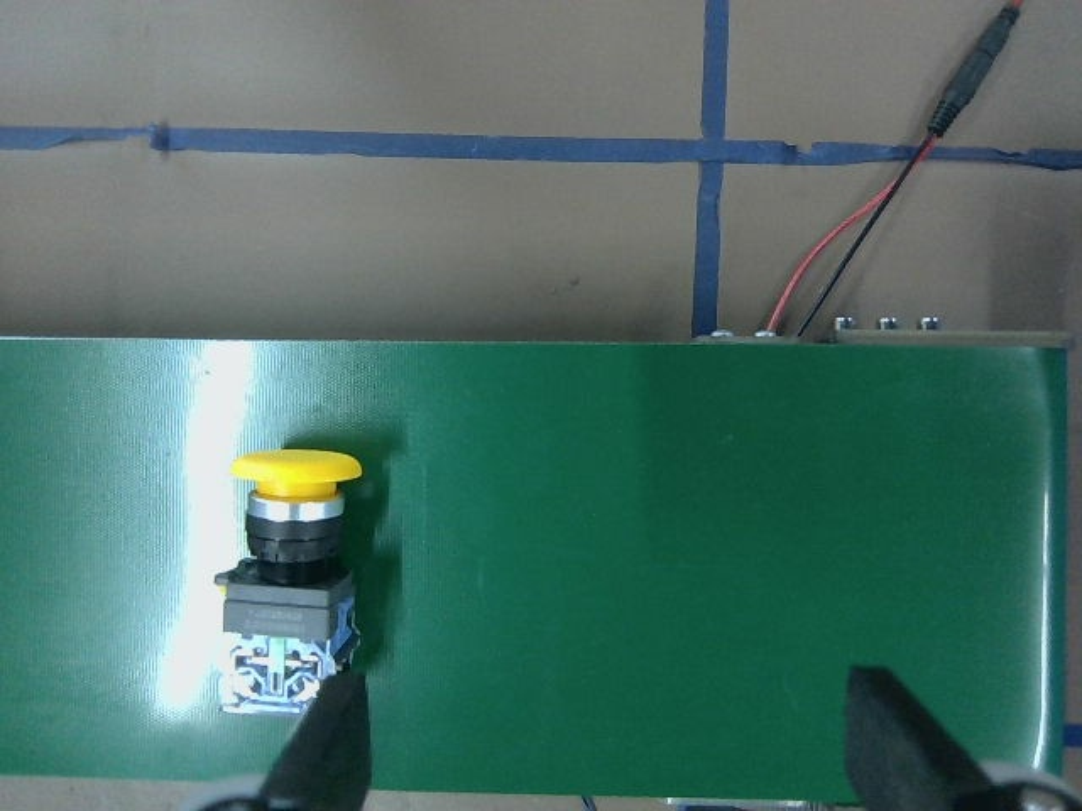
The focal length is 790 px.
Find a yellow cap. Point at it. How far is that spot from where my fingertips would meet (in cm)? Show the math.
Where the fingertips would meet: at (602, 688), depth ≈ 16.0 cm
Yellow cap: at (288, 473), depth ≈ 24.7 cm
Forward = object depth − fingertip depth = 24.7 − 16.0 = 8.7 cm
Right of the fingertips ≈ -9.2 cm
Down from the fingertips ≈ -3.6 cm
Total distance = √(forward² + right² + down²) = √(8.7² + (-9.2)² + (-3.6)²) = 13.2 cm
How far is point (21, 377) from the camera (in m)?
0.27
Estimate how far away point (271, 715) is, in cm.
26.5
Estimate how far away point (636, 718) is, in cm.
26.2
